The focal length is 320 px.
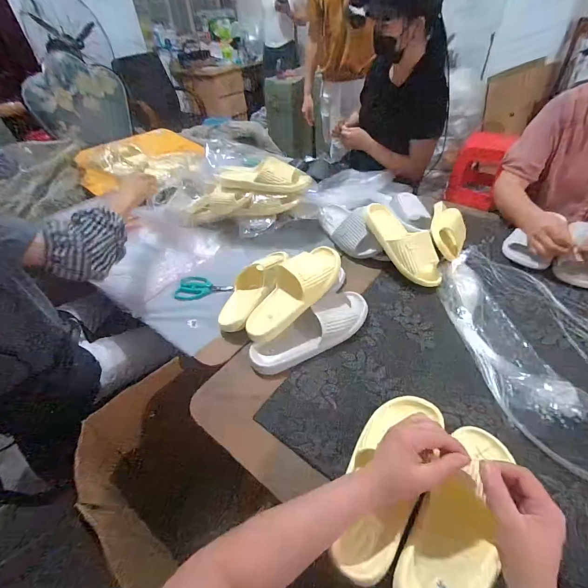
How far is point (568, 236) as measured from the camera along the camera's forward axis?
0.70m

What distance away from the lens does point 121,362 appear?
2.752 feet

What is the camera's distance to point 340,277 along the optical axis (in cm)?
76.6

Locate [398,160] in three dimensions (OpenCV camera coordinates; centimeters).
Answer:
(37.5, -47.8, 113.5)

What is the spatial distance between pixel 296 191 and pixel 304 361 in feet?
1.62

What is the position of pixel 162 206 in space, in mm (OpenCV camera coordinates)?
(-414, -275, 998)

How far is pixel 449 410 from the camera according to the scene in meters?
0.53

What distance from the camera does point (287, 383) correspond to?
1.917ft

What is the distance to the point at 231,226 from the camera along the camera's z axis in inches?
35.33

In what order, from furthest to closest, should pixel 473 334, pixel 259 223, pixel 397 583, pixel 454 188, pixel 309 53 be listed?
1. pixel 454 188
2. pixel 309 53
3. pixel 259 223
4. pixel 473 334
5. pixel 397 583

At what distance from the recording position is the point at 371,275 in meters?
0.79

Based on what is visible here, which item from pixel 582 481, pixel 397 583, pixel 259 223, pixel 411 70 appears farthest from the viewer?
pixel 411 70

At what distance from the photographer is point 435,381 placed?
568 mm

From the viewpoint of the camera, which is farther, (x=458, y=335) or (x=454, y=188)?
(x=454, y=188)

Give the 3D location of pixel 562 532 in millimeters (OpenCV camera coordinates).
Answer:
(277, 247, 328)

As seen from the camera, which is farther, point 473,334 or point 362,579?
point 473,334

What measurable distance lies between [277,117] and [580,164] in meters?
1.82

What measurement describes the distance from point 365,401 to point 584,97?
1.00 meters

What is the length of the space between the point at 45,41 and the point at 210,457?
267.6 cm

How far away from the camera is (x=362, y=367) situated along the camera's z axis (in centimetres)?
59.8

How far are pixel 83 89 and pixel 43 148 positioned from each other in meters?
0.52

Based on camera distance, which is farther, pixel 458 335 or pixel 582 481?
pixel 458 335

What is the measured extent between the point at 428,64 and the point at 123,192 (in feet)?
3.39
